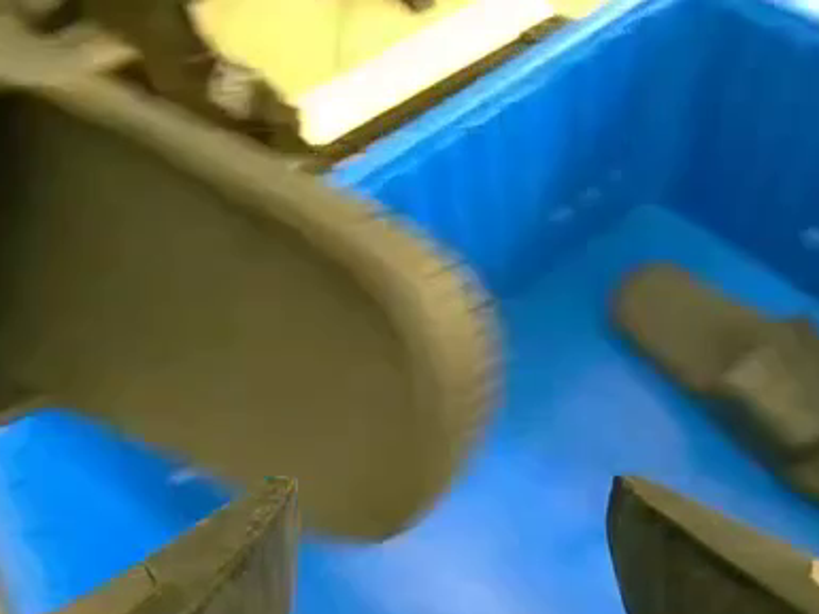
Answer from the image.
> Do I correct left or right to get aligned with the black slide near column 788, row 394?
right
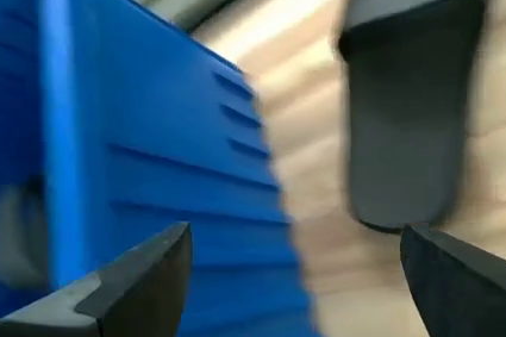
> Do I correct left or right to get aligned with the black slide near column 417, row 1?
right
